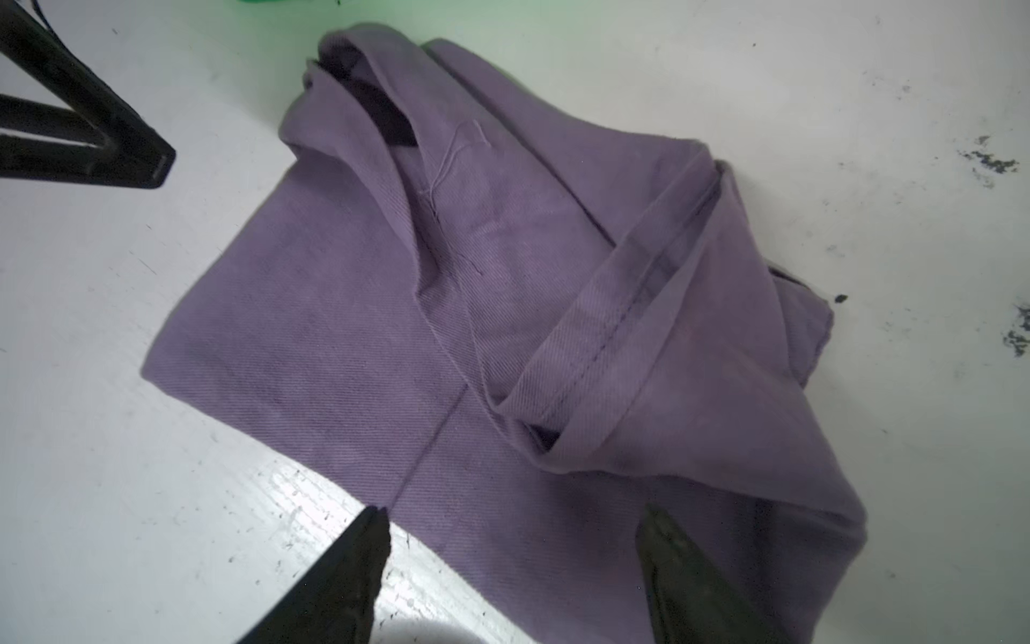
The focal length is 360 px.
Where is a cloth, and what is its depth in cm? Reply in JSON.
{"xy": [495, 318], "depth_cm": 18.1}
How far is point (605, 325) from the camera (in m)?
0.131
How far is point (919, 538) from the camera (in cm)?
17.8
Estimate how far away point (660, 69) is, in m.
0.254
